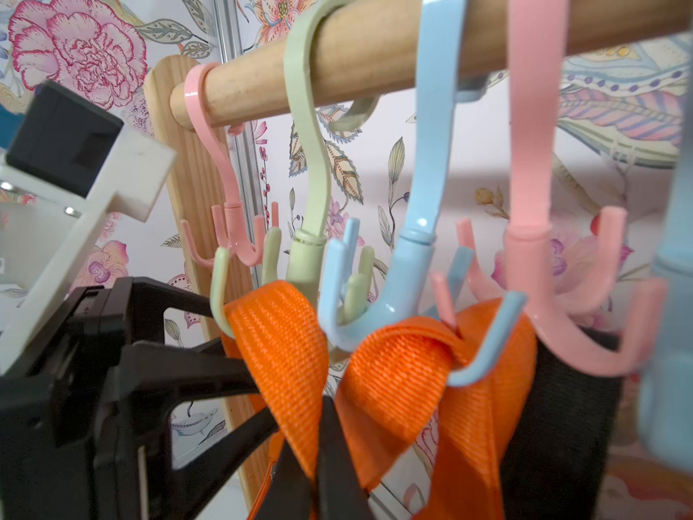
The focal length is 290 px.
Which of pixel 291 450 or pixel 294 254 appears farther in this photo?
pixel 294 254

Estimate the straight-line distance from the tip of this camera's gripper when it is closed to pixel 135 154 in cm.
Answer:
11.0

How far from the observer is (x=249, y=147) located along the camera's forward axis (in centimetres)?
54.7

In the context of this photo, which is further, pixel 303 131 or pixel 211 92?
pixel 211 92

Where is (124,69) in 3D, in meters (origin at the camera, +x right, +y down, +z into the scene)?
(-0.352, -0.282, 0.411)

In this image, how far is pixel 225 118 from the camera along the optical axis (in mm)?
138

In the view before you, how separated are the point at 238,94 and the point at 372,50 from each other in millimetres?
70

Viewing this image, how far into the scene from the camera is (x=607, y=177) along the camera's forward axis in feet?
0.802

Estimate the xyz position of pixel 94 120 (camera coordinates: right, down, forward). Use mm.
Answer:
(-96, -50, 99)

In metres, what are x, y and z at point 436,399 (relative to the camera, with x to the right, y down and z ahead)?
(0.025, 0.037, 0.088)

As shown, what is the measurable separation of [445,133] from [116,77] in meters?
0.559

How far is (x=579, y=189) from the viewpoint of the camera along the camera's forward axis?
0.844 ft

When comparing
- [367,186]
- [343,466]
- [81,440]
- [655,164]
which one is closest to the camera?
[343,466]

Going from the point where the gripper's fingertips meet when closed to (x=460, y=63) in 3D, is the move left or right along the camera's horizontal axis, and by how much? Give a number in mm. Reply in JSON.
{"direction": "right", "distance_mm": 40}

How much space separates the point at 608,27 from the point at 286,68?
3.21 inches

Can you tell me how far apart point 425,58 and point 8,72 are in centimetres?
56.4

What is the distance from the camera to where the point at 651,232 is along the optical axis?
9.38 inches

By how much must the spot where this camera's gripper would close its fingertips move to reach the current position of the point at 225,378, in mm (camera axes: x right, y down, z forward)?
(-38, -3, 16)

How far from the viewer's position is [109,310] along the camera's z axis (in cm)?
11.6

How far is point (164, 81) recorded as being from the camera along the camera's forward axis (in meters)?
0.159

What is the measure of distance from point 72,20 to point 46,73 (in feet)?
0.266

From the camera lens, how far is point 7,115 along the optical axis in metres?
0.098

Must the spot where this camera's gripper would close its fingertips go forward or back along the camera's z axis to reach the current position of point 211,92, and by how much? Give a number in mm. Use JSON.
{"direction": "forward", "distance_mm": 37}

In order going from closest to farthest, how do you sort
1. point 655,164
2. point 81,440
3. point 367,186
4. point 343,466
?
point 343,466 < point 81,440 < point 655,164 < point 367,186

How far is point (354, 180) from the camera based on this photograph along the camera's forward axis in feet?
1.366

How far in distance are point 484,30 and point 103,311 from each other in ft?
0.529

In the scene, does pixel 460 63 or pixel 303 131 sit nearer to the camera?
pixel 460 63
